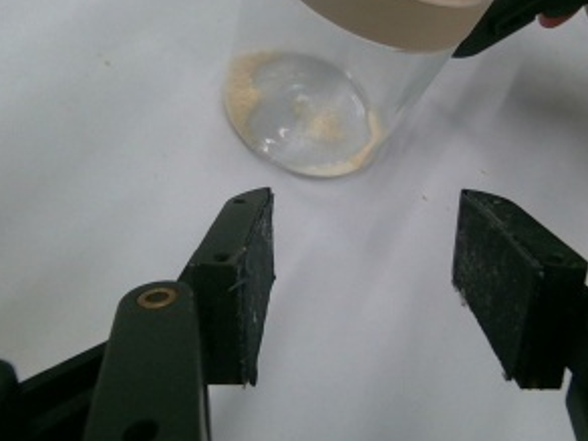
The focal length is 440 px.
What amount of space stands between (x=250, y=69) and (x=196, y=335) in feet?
0.45

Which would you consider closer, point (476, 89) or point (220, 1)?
point (220, 1)

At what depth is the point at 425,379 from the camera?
165mm

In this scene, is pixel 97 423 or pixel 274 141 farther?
pixel 274 141

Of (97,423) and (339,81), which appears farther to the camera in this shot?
(339,81)

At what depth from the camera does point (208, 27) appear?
21.7 centimetres

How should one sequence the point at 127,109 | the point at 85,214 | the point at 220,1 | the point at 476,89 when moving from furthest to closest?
the point at 476,89, the point at 220,1, the point at 127,109, the point at 85,214

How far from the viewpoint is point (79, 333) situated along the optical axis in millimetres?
141

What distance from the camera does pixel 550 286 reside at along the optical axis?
0.225 ft

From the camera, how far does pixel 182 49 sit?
0.21 meters

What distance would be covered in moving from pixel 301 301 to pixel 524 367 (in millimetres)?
100

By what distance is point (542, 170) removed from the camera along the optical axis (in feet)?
0.79

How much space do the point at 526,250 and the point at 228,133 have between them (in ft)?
0.47

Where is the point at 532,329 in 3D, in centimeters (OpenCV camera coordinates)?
(4.0, 1.8, 7.1)

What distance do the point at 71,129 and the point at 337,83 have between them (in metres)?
0.10

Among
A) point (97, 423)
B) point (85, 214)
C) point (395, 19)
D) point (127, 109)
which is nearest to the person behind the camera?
point (97, 423)

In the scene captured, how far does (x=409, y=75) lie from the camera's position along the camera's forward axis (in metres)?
0.16

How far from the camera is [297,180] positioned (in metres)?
0.19

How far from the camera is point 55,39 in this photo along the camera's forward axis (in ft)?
0.62

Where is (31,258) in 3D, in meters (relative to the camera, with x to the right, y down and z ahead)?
(-0.085, 0.012, 0.147)

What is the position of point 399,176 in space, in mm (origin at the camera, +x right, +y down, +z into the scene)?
(51, -21, 209)

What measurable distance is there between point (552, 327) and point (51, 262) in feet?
0.48
